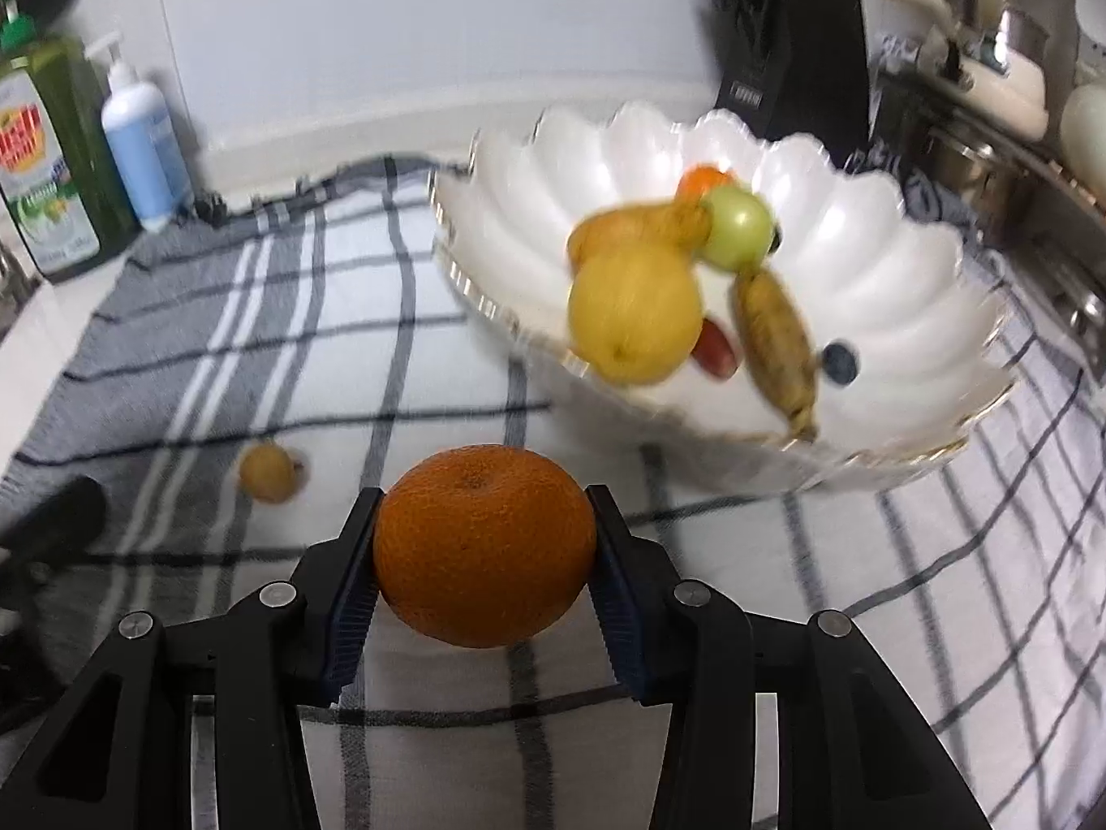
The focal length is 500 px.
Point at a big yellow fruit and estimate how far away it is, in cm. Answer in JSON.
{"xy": [635, 312], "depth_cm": 17.2}
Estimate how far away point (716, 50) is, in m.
0.396
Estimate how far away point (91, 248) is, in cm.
32.9
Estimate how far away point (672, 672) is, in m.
0.061
